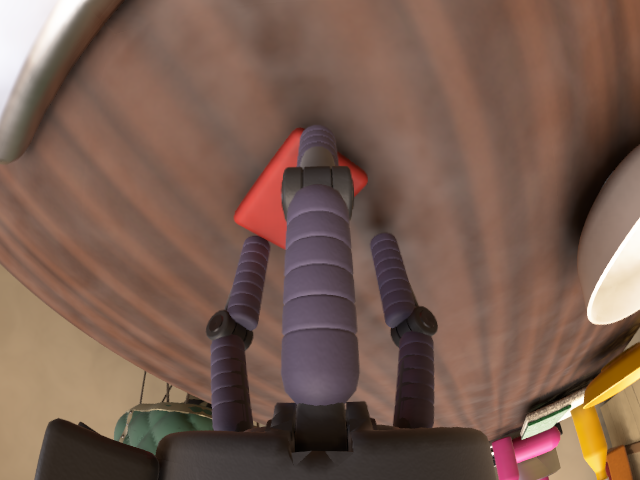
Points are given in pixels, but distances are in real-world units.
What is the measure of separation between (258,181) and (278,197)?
11 millimetres

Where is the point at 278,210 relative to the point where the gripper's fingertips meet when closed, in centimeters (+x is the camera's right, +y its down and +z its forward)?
(-1.9, -0.8, 0.3)

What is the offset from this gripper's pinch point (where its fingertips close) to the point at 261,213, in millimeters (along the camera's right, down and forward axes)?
(-26, -7, 4)

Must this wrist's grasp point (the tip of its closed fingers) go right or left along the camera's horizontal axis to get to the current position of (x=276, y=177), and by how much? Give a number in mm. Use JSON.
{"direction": "left", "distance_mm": 18}

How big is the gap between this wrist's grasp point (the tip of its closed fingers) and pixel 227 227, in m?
0.055

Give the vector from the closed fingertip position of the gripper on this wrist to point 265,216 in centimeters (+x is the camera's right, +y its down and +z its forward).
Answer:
(-2.5, -0.6, 0.5)

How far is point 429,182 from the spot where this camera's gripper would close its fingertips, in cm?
5.8

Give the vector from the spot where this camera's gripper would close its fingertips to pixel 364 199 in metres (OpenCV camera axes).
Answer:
(0.022, -0.014, 0.014)

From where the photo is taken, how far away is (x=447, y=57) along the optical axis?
100mm

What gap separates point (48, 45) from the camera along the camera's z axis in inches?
2.56

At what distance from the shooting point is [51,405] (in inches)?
47.53

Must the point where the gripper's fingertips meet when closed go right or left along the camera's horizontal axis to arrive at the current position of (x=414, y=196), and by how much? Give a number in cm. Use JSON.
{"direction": "right", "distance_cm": 4.7}

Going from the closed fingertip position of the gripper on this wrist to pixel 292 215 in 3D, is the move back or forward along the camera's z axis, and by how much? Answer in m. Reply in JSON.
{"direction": "back", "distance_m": 0.069}

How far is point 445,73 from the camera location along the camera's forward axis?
10.4cm

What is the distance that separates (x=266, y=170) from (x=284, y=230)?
0.031 meters

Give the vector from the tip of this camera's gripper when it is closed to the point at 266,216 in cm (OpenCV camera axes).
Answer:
(-2.4, -0.6, 0.5)

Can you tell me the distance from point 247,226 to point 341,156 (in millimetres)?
54

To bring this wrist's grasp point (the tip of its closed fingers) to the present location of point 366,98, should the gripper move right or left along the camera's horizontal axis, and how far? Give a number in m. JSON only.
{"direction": "right", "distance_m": 0.019}

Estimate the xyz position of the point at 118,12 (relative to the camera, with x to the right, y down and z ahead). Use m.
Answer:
(-0.083, -0.093, 0.080)

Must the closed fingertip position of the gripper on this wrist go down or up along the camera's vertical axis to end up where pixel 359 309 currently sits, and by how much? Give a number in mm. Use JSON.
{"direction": "down", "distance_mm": 53}
